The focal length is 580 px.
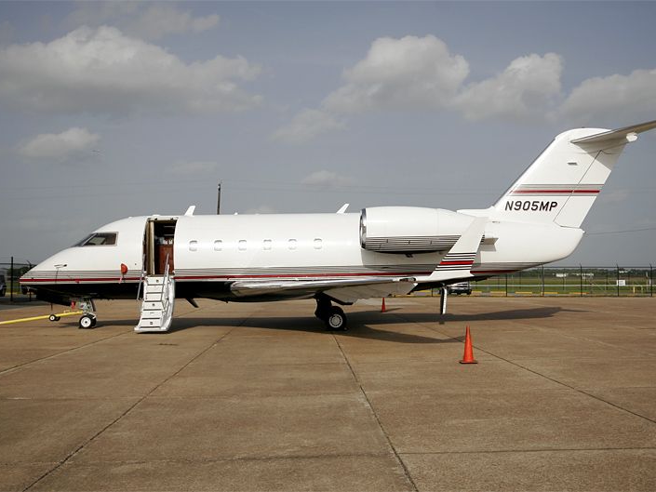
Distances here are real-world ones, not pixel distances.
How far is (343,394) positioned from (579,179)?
12.2 m

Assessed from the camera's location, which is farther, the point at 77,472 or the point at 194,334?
the point at 194,334

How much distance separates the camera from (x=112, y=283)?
16821 millimetres

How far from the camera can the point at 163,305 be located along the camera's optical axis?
15617mm

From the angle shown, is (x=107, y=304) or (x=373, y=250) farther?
(x=107, y=304)

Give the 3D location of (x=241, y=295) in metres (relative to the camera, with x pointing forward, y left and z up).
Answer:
(16.32, 2.43, -1.39)

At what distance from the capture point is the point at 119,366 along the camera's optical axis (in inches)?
425

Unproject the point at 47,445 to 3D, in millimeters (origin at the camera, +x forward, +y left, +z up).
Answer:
(5985, 2872, -2043)

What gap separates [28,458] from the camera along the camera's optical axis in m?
5.57

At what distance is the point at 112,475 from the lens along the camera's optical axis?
16.5 ft

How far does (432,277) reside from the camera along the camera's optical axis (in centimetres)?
1312

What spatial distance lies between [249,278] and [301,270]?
149 cm

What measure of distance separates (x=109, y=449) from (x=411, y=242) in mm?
11036

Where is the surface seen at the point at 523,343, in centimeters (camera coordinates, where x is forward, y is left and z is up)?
(1360, -461, -231)

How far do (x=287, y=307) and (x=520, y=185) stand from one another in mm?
14147

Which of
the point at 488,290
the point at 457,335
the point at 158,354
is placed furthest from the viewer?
the point at 488,290

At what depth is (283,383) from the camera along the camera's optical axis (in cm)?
912

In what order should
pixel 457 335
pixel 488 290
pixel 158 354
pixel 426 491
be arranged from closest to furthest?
1. pixel 426 491
2. pixel 158 354
3. pixel 457 335
4. pixel 488 290

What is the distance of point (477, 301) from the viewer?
101ft

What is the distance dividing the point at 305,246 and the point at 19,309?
696 inches

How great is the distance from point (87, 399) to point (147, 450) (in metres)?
2.85

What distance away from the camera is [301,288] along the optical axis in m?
14.9
